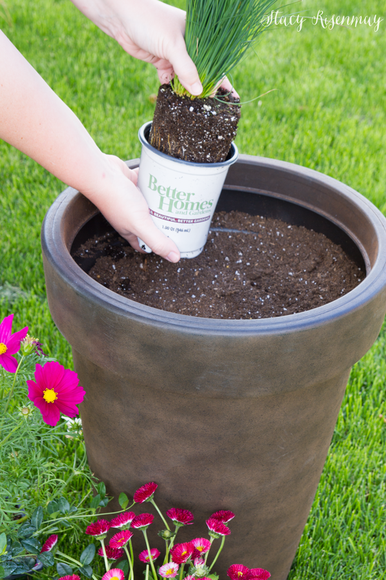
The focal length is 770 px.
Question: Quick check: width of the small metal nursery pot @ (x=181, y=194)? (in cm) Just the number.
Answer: 11.7

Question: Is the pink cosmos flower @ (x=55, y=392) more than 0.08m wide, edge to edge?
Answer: No

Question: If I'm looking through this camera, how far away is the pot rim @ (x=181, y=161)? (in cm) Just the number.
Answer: 85.5

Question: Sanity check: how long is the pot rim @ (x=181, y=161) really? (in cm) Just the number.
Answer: 11.4

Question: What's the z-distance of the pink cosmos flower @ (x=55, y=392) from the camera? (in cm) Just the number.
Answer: 80.1

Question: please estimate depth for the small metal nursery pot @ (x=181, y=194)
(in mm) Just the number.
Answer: 875

